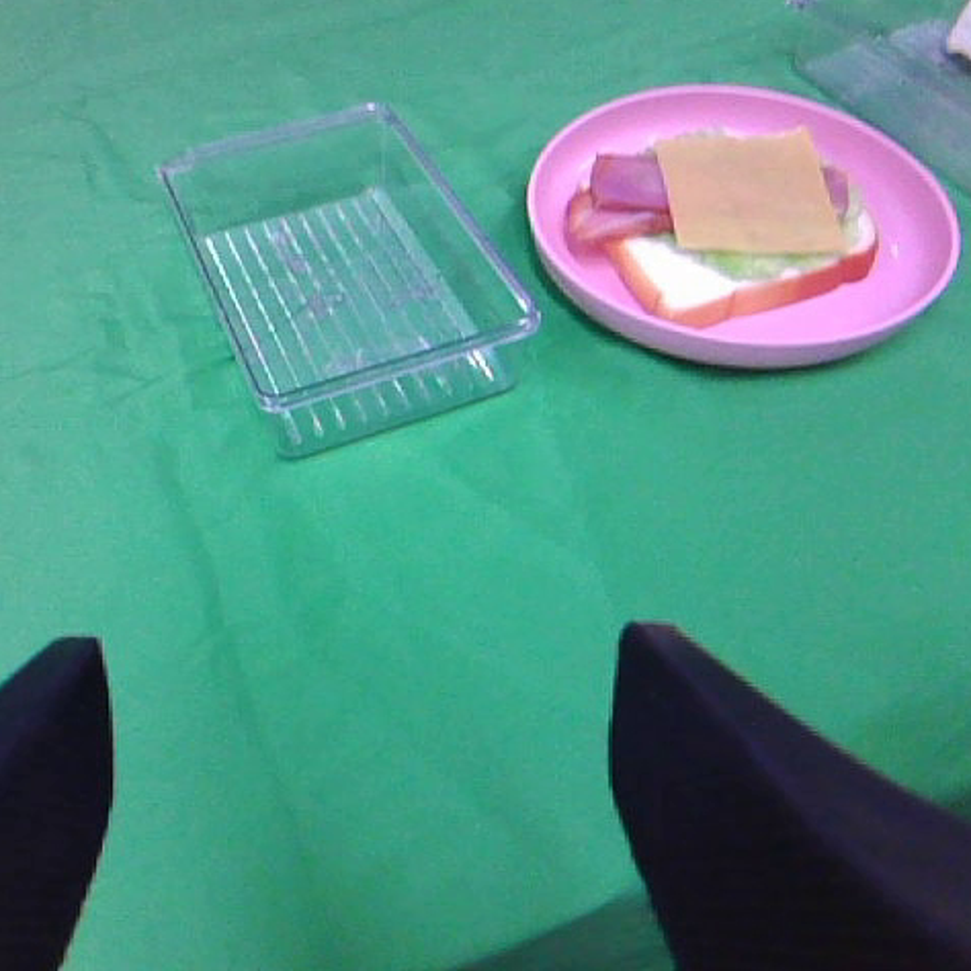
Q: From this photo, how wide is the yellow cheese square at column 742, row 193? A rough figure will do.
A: roughly 3 inches
